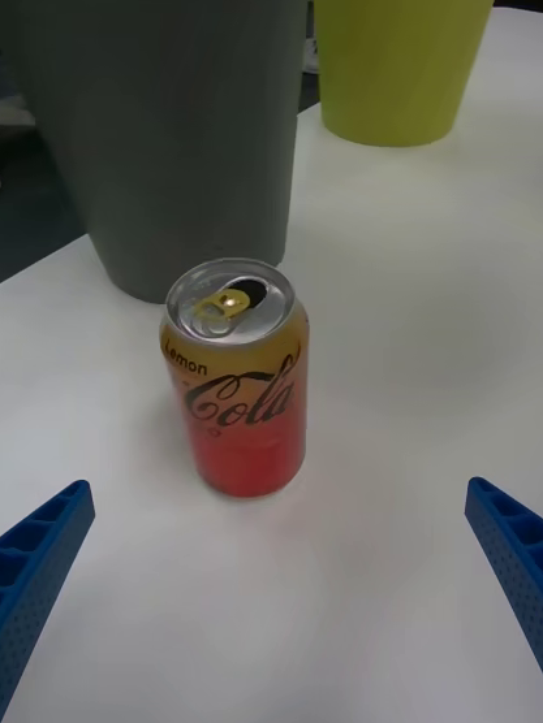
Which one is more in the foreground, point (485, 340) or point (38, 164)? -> point (485, 340)
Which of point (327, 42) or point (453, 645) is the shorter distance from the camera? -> point (453, 645)
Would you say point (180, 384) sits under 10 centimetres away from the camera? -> no
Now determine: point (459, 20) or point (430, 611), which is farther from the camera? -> point (459, 20)
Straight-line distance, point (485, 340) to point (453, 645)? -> 20.5 centimetres
